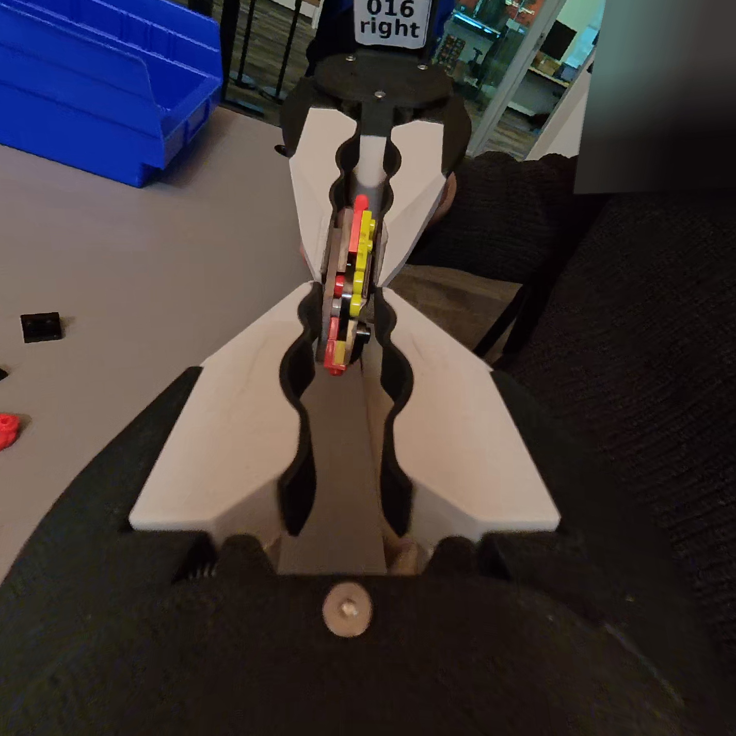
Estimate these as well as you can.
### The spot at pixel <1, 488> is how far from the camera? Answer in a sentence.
Relative to the camera, the spot at pixel <1, 488> sits at a depth of 6.6 inches.

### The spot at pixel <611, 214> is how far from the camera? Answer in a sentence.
Relative to the camera, the spot at pixel <611, 214> sits at a depth of 10.2 inches.

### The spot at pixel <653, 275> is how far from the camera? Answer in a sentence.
Relative to the camera, the spot at pixel <653, 275> sits at a depth of 8.7 inches.

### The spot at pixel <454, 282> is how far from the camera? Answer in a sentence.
Relative to the camera, the spot at pixel <454, 282> sits at a depth of 76.1 inches.

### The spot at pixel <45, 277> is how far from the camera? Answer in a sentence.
Relative to the camera, the spot at pixel <45, 277> sits at a depth of 9.3 inches.

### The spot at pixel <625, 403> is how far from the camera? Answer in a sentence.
Relative to the camera, the spot at pixel <625, 403> sits at a depth of 8.7 inches.

